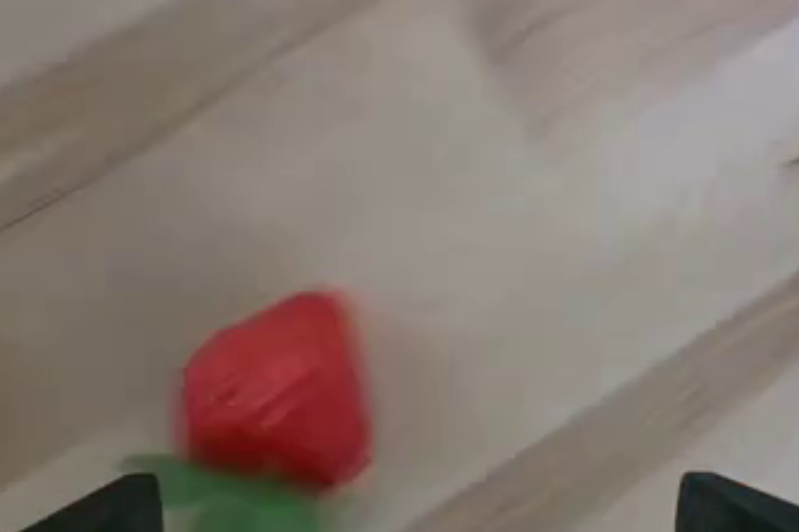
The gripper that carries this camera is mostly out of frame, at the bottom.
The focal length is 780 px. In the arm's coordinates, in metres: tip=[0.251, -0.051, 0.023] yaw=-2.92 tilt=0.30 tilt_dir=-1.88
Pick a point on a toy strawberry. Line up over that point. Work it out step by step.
Toy strawberry: pixel (273, 394)
Where the gripper would land: (395, 449)
Error right in the image: about -0.024 m
Error up in the image: about 0.014 m
Image right, in the arm's axes = (cos(yaw), sin(yaw)) = (cos(-2.92), sin(-2.92)) = (-0.976, -0.220)
Image up, in the arm's axes = (-sin(yaw), cos(yaw)) = (0.220, -0.976)
Move = error right * image right + error up * image up = -0.024 * (-0.976, -0.220) + 0.014 * (0.220, -0.976) = (0.027, -0.008) m
New position = tip + move = (0.251, -0.051) + (0.027, -0.008) = (0.278, -0.059) m
Length of the move = sqrt(0.027^2 + (-0.008)^2) = 0.028 m
Lined up before moving (within 0.02 m)? 0.028 >= 0.02, so no
